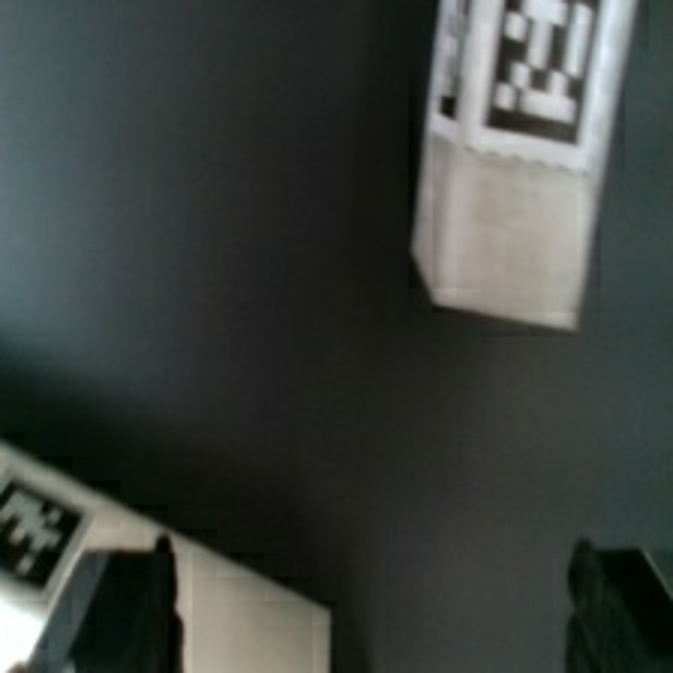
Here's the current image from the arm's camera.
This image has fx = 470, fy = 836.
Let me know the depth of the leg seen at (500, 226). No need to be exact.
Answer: Maybe 10 centimetres.
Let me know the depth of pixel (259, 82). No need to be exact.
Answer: Maybe 12 centimetres.
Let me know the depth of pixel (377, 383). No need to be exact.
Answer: Maybe 13 centimetres.
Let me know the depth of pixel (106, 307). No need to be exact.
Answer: Maybe 13 centimetres.
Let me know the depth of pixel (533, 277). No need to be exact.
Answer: Maybe 10 centimetres.
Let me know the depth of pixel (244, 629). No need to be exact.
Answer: Maybe 13 centimetres.
